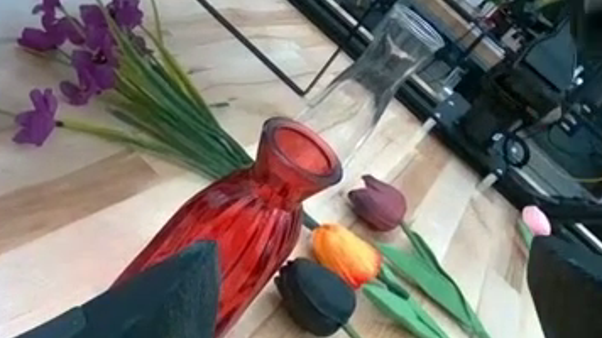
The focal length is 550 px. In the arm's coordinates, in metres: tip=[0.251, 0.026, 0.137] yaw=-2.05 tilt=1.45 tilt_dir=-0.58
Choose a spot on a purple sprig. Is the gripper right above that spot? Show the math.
Purple sprig: pixel (92, 46)
Going straight down, the gripper lands: below the picture
Offset right in the picture ≈ -0.105 m
Offset up in the picture ≈ 0.230 m
Picture right, in the arm's axes = (cos(yaw), sin(yaw)) = (cos(-2.05), sin(-2.05)) = (-0.461, -0.887)
Picture up, in the arm's axes = (-sin(yaw), cos(yaw)) = (0.887, -0.461)
Move = offset right × picture right + offset up × picture up = -0.105 × (-0.461, -0.887) + 0.230 × (0.887, -0.461) = (0.252, -0.013) m
Goal = tip + move = (0.251, 0.026) + (0.252, -0.013) = (0.503, 0.013) m
Distance to move = √(0.252² + (-0.013)²) = 0.252 m
Lined up (within 0.02 m)? 0.252 ≥ 0.02, so no
